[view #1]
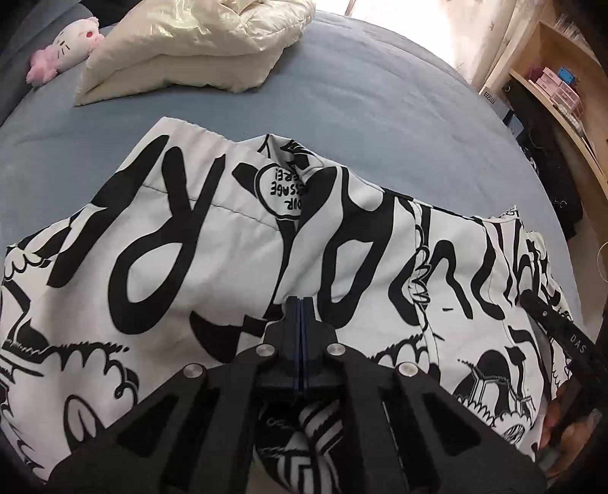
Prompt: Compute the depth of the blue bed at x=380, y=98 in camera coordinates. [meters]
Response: 0.290

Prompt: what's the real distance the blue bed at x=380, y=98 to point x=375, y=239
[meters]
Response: 0.276

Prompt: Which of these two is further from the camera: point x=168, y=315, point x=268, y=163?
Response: point x=268, y=163

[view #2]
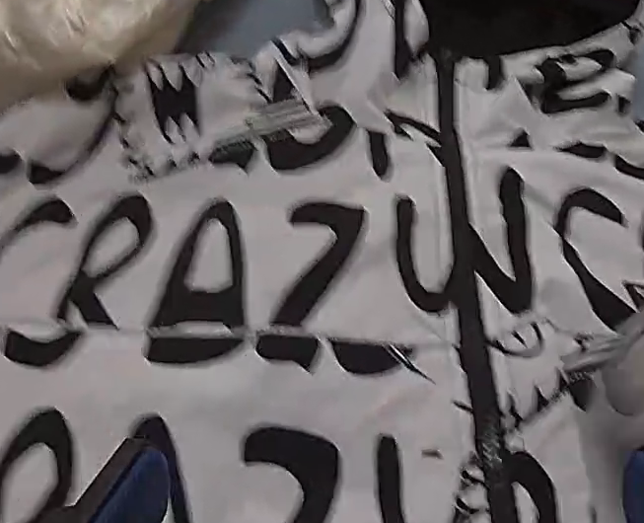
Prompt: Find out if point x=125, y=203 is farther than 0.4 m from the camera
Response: Nope.

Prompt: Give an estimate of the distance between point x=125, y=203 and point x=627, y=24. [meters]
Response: 0.364

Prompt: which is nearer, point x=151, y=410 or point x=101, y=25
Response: point x=151, y=410

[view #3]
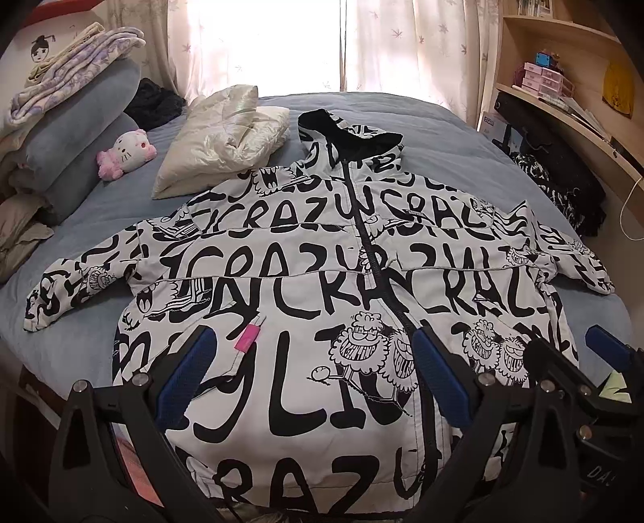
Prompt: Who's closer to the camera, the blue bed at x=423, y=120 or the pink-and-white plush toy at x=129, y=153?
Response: pink-and-white plush toy

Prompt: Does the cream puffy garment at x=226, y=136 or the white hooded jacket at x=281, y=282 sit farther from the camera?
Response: cream puffy garment

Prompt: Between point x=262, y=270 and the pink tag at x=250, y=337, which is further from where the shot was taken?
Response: point x=262, y=270

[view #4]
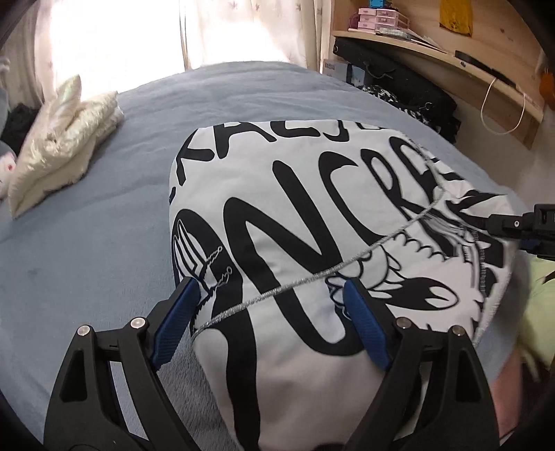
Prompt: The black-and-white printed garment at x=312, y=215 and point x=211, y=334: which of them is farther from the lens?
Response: black-and-white printed garment at x=312, y=215

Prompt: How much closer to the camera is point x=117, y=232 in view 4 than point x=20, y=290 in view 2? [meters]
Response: 0.061

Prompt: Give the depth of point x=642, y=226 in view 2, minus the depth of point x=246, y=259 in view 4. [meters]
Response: 0.180

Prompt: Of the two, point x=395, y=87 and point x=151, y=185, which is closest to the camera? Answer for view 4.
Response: point x=151, y=185

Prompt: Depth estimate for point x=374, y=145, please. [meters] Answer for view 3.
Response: 0.581

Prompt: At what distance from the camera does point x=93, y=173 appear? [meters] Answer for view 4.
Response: 0.274

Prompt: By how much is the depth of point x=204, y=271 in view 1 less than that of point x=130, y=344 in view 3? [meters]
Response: 0.134

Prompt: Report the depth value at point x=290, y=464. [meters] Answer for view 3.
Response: 0.161

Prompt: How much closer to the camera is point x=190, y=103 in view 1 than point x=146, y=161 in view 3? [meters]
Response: 0.481

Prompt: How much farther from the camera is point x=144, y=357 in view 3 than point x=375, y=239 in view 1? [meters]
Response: 0.100

